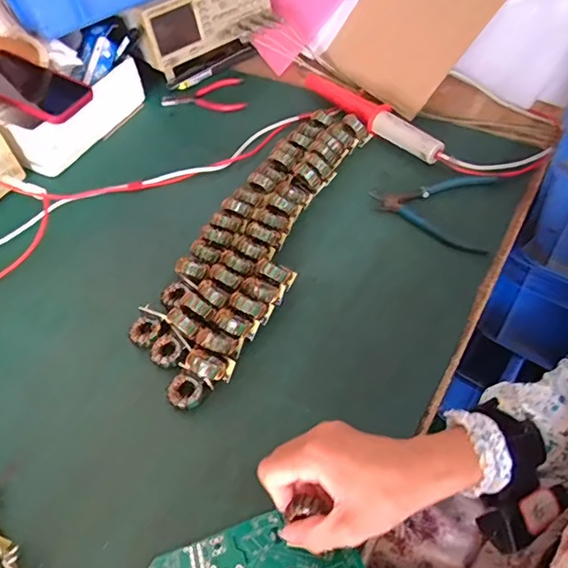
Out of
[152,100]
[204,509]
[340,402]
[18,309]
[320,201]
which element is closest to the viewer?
[204,509]

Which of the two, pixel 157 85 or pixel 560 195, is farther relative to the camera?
pixel 157 85

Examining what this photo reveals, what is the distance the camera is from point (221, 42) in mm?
741

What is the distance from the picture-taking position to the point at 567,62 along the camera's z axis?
2.888 ft

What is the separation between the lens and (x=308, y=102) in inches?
29.92

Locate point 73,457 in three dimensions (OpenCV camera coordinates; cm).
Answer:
(-18.6, 15.4, 43.9)

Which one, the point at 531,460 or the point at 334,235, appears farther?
the point at 334,235

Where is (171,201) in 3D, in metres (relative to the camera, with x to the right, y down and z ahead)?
(-0.140, -0.103, 0.616)

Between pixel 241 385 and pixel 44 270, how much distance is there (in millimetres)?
273

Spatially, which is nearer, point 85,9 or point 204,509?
point 204,509

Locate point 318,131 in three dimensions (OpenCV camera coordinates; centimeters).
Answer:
(4.5, -19.8, 64.5)

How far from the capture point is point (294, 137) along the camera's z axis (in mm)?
641

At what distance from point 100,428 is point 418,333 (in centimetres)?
31.7

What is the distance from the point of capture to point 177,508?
0.410 m

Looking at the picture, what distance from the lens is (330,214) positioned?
23.63 inches

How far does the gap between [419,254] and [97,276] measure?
0.360m

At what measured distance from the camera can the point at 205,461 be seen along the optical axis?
0.430 meters

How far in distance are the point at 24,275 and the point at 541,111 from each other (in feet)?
2.281

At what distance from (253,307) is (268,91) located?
427 millimetres

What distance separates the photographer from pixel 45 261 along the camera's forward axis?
22.45 inches

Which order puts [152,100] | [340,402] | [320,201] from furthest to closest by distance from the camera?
[152,100]
[320,201]
[340,402]

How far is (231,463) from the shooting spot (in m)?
0.428

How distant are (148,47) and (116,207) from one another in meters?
0.260
